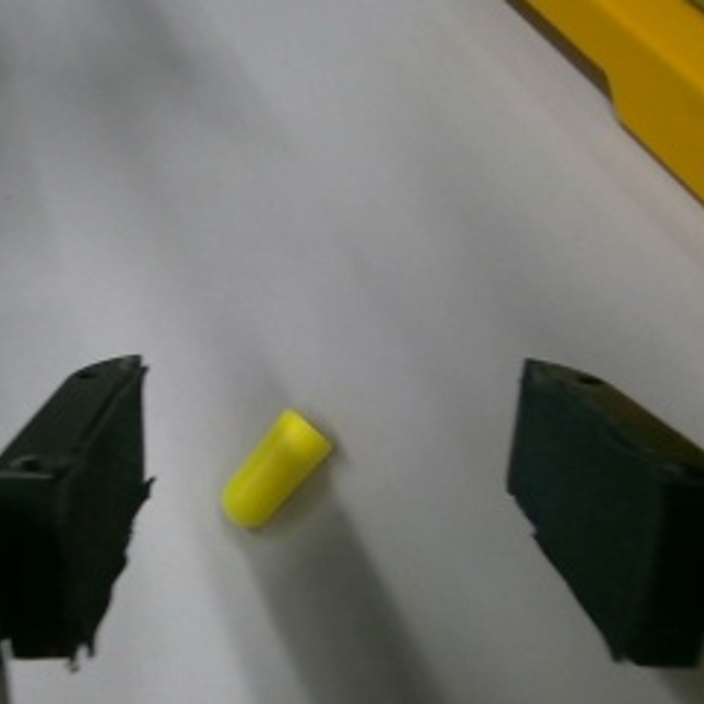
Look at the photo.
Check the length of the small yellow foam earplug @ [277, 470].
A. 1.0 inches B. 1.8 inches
A
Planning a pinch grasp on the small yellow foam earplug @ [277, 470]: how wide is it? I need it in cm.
1.2 centimeters.
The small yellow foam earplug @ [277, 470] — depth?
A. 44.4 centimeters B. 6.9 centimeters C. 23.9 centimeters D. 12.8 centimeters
D
